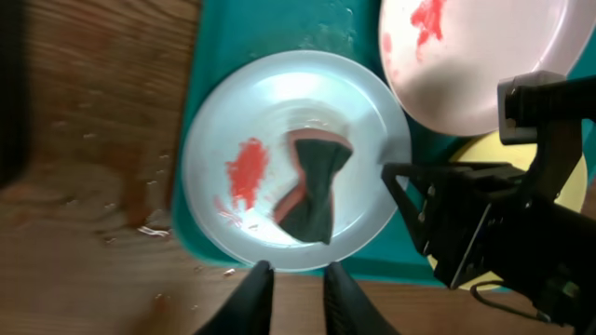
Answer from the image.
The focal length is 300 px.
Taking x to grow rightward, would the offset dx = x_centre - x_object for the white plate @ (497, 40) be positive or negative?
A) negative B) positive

A)

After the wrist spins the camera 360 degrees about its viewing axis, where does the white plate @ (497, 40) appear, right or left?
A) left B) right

B)

